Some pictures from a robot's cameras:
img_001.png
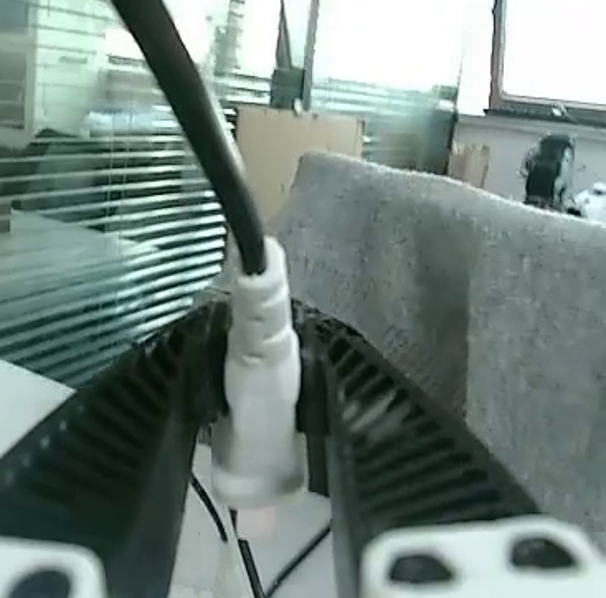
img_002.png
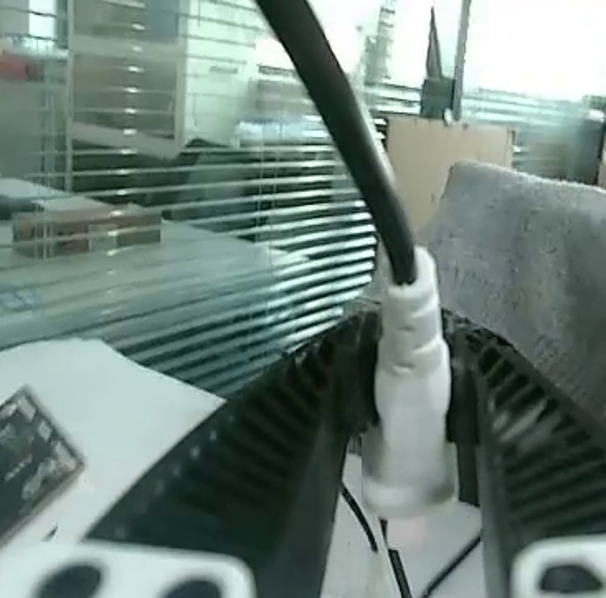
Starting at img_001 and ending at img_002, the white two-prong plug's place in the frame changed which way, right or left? right
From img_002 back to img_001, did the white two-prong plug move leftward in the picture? yes
